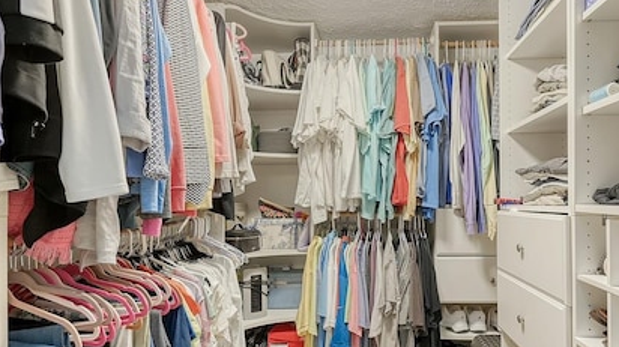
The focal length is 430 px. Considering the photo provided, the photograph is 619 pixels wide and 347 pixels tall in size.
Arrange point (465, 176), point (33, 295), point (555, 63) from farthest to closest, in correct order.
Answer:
point (465, 176) → point (555, 63) → point (33, 295)

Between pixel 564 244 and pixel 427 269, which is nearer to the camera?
pixel 564 244

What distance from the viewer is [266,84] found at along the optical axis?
259 centimetres

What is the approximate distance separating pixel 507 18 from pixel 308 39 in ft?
3.70

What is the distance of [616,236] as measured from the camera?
1089 millimetres

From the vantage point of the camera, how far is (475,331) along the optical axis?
2329mm

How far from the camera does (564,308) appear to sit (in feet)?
4.18

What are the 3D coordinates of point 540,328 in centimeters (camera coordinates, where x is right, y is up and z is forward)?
(81, -55, 144)

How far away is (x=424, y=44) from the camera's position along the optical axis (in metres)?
2.60

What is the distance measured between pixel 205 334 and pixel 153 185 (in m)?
0.78

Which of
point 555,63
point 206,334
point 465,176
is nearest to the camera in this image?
point 206,334

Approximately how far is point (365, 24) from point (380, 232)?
1233 mm

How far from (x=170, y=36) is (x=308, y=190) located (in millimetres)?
1293

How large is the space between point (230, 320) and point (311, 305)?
0.66m

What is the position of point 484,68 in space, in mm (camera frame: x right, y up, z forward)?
(967, 575, 2345)

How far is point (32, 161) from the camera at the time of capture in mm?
802

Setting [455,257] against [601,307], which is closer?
[601,307]

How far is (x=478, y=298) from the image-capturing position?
2.27 meters

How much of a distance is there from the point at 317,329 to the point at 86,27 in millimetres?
1979

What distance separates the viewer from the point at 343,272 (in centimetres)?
232

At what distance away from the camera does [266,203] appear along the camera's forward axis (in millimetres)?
2680

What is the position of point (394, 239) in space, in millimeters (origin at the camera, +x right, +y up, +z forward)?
(488, -378, 2418)

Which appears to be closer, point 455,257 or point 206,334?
point 206,334
